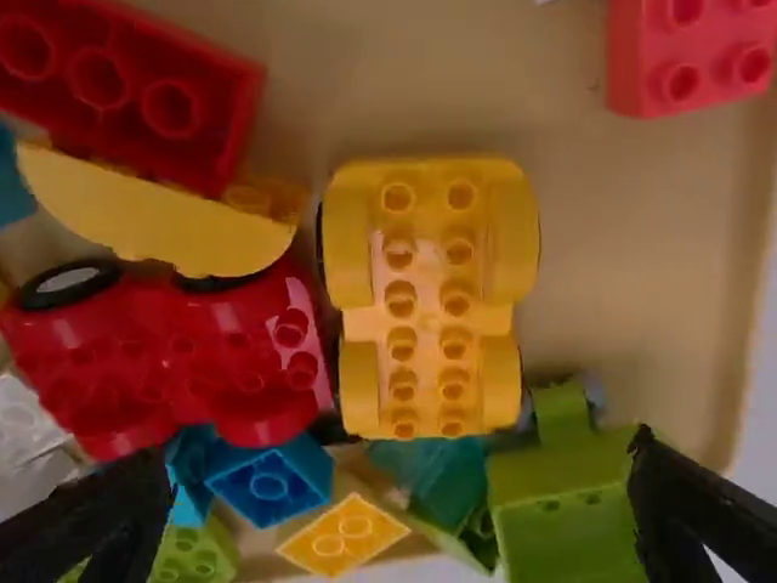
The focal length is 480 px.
Operator: sideways move needed to align with the curved yellow block? Measure in mm.
Robot: 60 to the left
Operator: If the end effector travels 20 mm straight along where it's pointed, does it stop short of the curved yellow block?
Robot: yes
Operator: Give the vertical distance between the gripper's pointing direction and the curved yellow block in the hand-mounted camera view. Measure in mm.
Robot: 39 up
